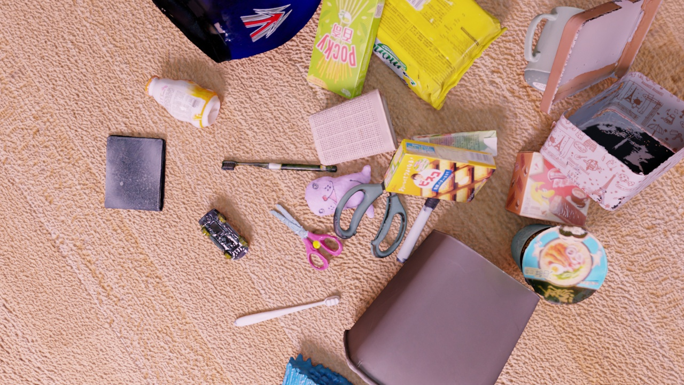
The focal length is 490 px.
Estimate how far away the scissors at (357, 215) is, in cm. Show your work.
Edges: (382, 182), (382, 258)
Actual span across the view: about 11.6 cm
Apparent span = 258 - 182 = 76 px
Depth = focal length * actual span / apparent span = 490 * 11.6 / 76 = 74.8 cm
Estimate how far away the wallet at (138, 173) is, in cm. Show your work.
Edges: (134, 137), (134, 209)
Actual span across the view: about 11.8 cm
Apparent span = 209 - 137 = 72 px
Depth = focal length * actual span / apparent span = 490 * 11.8 / 72 = 80.3 cm
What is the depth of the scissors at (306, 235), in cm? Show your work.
Edges: (271, 210), (328, 267)
Actual span across the view: about 13.0 cm
Apparent span = sqrt((328 - 271)^2 + (267 - 210)^2) = 81 px
Depth = focal length * actual span / apparent span = 490 * 13.0 / 81 = 78.6 cm
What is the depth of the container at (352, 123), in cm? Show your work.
Edges: (313, 140), (390, 118)
Actual span across the view: about 11.9 cm
Apparent span = sqrt((390 - 313)^2 + (140 - 118)^2) = 80 px
Depth = focal length * actual span / apparent span = 490 * 11.9 / 80 = 72.9 cm
